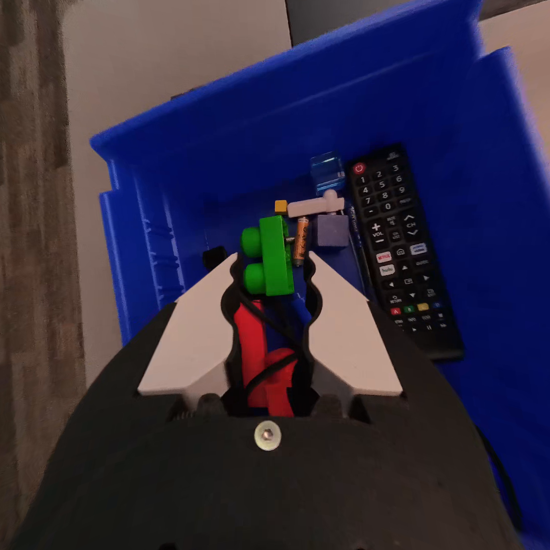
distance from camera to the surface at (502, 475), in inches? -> 5.7 in.
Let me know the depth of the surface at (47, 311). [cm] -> 120.2 cm.
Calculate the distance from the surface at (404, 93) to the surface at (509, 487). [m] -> 0.252 m.
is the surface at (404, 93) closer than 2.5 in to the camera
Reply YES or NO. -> NO.
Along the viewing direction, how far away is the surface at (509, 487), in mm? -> 141 mm.
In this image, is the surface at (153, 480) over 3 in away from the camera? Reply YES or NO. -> NO.
